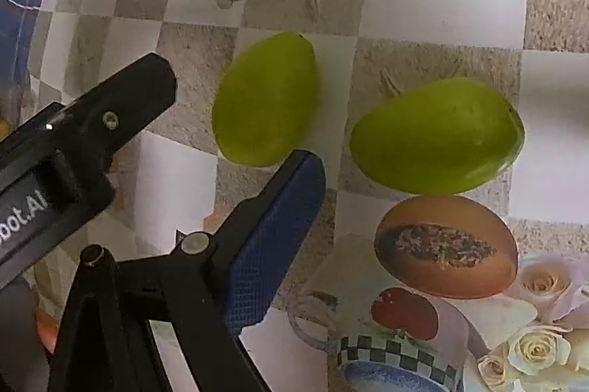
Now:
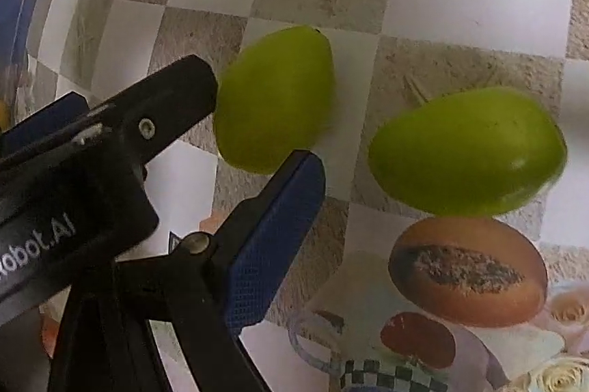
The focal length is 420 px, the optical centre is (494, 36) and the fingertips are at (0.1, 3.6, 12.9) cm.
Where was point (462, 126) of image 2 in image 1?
[431, 115]
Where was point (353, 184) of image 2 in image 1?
[340, 173]
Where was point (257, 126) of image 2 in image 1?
[251, 126]
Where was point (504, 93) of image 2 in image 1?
[467, 83]
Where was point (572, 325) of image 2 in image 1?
[543, 295]
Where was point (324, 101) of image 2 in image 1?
[311, 100]
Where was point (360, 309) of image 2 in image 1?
[351, 287]
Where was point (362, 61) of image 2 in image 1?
[343, 62]
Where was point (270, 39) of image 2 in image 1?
[259, 47]
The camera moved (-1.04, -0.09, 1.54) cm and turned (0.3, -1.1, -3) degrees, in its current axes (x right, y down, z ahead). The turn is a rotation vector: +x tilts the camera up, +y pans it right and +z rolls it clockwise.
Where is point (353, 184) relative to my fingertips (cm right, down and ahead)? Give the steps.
Same point in image 1: (340, 173)
Lens distortion: significant, but it mostly cancels in the depth
Corrected for the turn = (340, 173) rotated by (-0.3, 1.1, 3) degrees = (342, 166)
Disparity in y = 166 - 184 = -18 px
Pixels from centre = 166 - 36 = 130 px
Depth = (focal length * move down - pixels from centre * move ahead) / disparity = (420 * (-0.09) - 130 * 1.54) / (-18) = (-37.8 - 200.2) / (-18) = -238 / (-18) = 13.2 cm
Right of the camera ≈ -4.8 cm
Down from the camera ≈ 5.1 cm
From the fingertips = (right, down, depth) - fingertips = (-4.8, 5.1, 13.2) - (0.1, 3.6, 12.9) = (-4.9, 1.5, 0.3) cm
Between the fingers? maybe
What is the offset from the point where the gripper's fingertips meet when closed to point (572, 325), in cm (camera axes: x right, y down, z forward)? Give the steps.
Same point in image 1: (543, 295)
Lens distortion: too large to triangulate
Depth ≈ 11.2 cm
Right of the camera ≈ 2.5 cm
Down from the camera ≈ 9.4 cm
From the fingertips = (right, down, depth) - fingertips = (2.5, 9.4, 11.2) - (0.1, 3.6, 12.9) = (2.4, 5.8, -1.7) cm
Between the fingers? no
